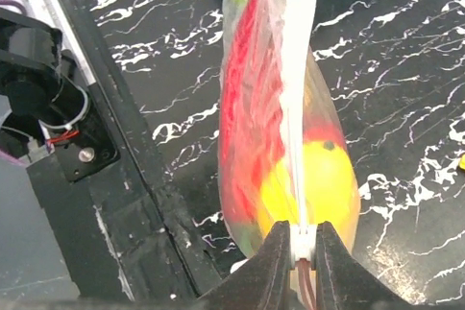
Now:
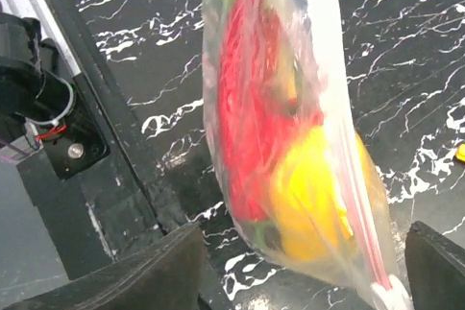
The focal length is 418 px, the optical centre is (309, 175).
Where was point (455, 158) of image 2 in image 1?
[459, 168]
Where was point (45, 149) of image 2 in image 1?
[56, 153]
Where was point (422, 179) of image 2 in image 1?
[426, 188]
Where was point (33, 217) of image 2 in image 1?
[39, 218]
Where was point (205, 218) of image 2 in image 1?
[212, 222]
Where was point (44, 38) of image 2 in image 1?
[63, 49]
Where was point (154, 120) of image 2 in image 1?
[165, 127]
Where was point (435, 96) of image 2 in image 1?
[438, 110]
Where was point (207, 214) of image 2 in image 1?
[214, 218]
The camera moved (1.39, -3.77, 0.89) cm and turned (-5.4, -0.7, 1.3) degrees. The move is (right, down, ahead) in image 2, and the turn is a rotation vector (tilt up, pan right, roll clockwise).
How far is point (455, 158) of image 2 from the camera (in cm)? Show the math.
Match in image 1: (459, 168)
Lens distortion: small
Without the rotation = (459, 168) rotated by (5.4, 0.7, -1.3) degrees = (465, 125)
Disparity in y = 125 - 158 = -33 px
Pixels from centre = 125 - 175 = -50 px
Depth = (focal length * move down - pixels from centre * move ahead) / disparity = (418 * (-3.77) - (-50) * 0.89) / (-33) = (-1575.86 - (-44.5)) / (-33) = -1531.36 / (-33) = 46.4 cm
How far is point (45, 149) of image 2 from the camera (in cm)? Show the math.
Match in image 1: (56, 153)
Lens distortion: small
Without the rotation = (56, 153) rotated by (5.4, 0.7, -1.3) degrees = (60, 119)
Disparity in y = 119 - 149 = -30 px
Pixels from centre = 119 - 175 = -56 px
Depth = (focal length * move down - pixels from centre * move ahead) / disparity = (418 * (-3.77) - (-56) * 0.89) / (-30) = (-1575.86 - (-49.84)) / (-30) = -1526.02 / (-30) = 50.9 cm
